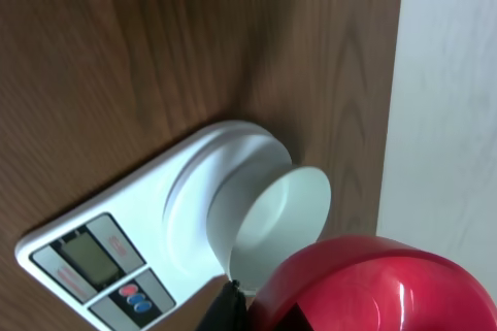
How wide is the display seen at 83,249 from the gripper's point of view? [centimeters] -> To grasp the display seen at 83,249, the gripper must open about 2.1 centimeters.
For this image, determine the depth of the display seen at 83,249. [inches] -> From the viewpoint of this photo, the display seen at 83,249 is 9.1 inches away.
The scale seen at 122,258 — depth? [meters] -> The distance between the lens and the scale seen at 122,258 is 0.257 meters.
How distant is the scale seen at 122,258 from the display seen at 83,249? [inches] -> Between the display seen at 83,249 and the scale seen at 122,258, the distance is 1.3 inches.
